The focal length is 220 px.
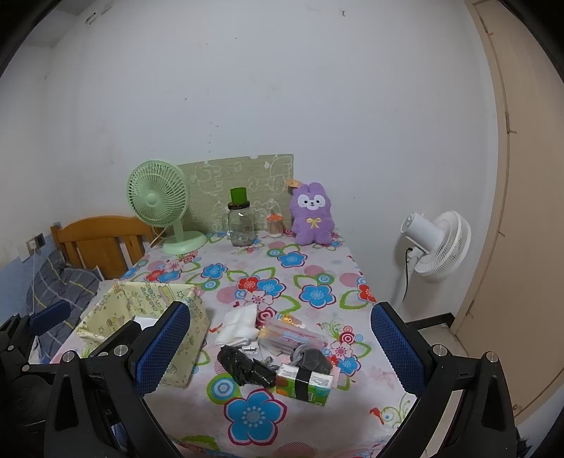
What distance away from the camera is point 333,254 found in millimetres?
627

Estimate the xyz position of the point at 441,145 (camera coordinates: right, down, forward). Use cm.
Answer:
(69.1, -41.1, 66.9)

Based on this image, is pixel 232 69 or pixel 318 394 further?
pixel 232 69

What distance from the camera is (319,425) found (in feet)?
0.667

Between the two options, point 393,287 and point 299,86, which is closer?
point 299,86

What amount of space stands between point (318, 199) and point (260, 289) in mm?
369

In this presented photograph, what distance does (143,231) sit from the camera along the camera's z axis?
80.9 cm

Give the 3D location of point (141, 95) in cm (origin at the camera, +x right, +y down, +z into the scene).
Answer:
(-56.8, -59.8, 59.9)

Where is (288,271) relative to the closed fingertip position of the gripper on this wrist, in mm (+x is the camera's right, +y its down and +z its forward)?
(20, 42, 427)

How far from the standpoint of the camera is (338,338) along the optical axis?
34.5 centimetres

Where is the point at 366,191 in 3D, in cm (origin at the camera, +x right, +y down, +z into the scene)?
(33.0, -19.0, 77.1)

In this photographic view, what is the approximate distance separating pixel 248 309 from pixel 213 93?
729mm

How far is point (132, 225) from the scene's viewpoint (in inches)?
31.39

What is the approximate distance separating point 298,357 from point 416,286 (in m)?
0.986

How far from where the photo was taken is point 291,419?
0.216 m

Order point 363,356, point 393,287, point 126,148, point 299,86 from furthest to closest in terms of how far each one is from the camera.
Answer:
point 393,287 > point 126,148 > point 299,86 > point 363,356

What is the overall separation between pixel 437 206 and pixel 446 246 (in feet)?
0.982

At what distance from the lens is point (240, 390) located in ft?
0.855

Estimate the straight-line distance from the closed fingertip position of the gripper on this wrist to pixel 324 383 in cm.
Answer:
17.4

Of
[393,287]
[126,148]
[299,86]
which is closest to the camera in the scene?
[299,86]

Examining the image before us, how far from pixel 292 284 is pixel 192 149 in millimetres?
607

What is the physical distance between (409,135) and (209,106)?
2.529 ft

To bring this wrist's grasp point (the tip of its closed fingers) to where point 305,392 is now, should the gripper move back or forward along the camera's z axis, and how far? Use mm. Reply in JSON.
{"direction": "forward", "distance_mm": 100}

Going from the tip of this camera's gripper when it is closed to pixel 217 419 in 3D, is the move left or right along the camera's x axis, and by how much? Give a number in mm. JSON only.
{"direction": "left", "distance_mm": 87}

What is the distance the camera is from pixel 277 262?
60.1cm

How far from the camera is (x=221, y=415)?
21.9cm
